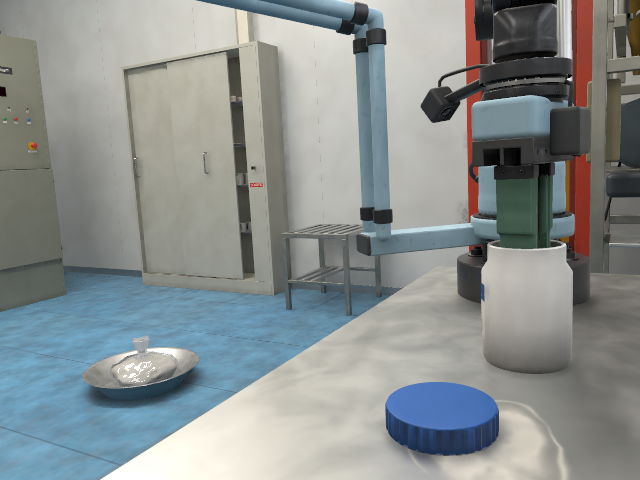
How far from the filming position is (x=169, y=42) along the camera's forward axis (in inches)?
171.85

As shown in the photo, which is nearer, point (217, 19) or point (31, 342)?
point (31, 342)

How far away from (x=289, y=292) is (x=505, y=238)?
121.54 inches

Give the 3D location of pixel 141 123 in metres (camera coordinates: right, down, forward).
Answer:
(-1.427, -0.932, 4.350)

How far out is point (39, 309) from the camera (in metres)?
3.89

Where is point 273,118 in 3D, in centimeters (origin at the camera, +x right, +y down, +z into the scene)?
(-33.0, -86.3, 386.2)

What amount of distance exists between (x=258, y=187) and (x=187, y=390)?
1845 millimetres

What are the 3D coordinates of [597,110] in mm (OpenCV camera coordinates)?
(760, -355, 1490)

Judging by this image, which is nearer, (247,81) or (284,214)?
(247,81)

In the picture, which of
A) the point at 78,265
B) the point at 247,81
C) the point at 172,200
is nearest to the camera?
the point at 247,81

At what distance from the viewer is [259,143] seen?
12.422ft

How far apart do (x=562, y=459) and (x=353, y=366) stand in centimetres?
19.6

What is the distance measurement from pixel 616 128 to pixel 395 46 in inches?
86.11

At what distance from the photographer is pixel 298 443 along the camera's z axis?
347 millimetres

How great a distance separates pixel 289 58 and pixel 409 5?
36.23 inches

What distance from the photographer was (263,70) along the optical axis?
3.74m

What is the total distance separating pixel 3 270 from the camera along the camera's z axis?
3.89 m

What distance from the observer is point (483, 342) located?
1.544 ft

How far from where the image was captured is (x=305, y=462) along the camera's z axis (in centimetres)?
32.5

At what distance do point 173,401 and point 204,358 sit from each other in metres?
0.49

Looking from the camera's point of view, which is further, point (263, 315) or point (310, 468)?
point (263, 315)

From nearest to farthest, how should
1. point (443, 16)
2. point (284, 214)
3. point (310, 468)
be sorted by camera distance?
point (310, 468), point (443, 16), point (284, 214)

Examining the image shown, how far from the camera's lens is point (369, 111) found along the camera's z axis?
2.154ft
